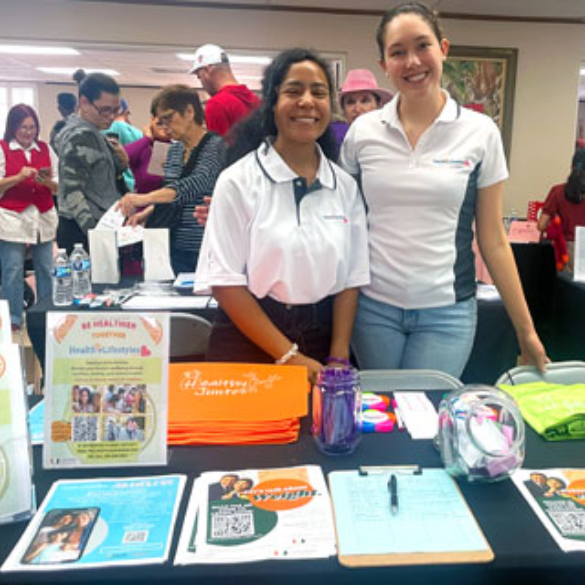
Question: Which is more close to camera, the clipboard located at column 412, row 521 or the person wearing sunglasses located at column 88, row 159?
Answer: clipboard

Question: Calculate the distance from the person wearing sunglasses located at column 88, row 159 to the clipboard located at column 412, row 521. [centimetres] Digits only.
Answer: 260.6

